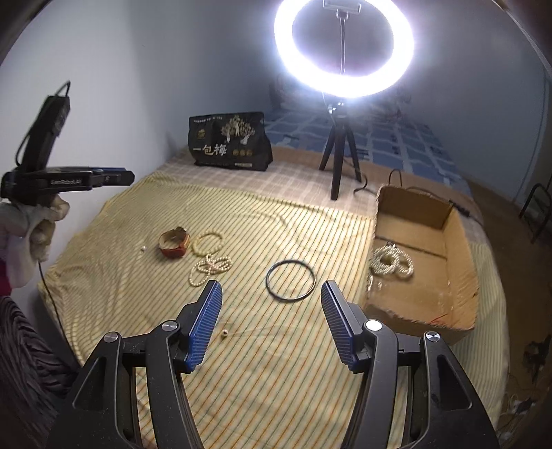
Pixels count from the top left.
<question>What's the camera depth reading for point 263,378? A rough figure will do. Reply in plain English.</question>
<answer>8 in or so.</answer>
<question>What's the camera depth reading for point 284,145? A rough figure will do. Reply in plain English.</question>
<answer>27 in or so.</answer>
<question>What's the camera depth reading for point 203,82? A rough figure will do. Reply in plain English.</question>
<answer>25 in or so.</answer>
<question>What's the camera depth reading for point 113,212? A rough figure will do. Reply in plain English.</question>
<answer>17 in or so.</answer>
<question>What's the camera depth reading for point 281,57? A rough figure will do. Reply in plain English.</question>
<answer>12 in or so.</answer>
